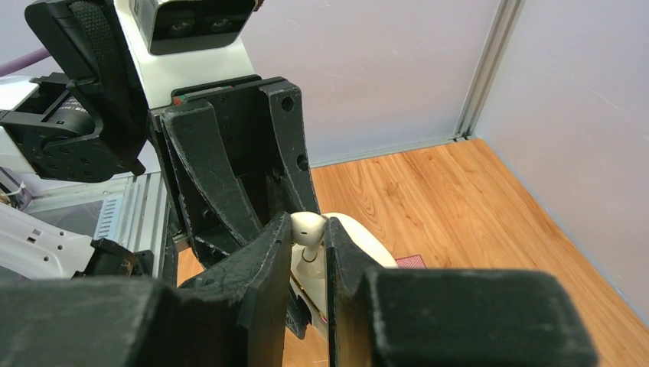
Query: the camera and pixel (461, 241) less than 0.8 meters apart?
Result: yes
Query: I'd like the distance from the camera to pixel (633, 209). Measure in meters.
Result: 0.487
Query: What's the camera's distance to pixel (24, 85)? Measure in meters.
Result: 0.243
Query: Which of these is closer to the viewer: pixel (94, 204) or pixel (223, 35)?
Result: pixel (223, 35)
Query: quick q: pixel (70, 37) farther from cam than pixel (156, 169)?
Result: no
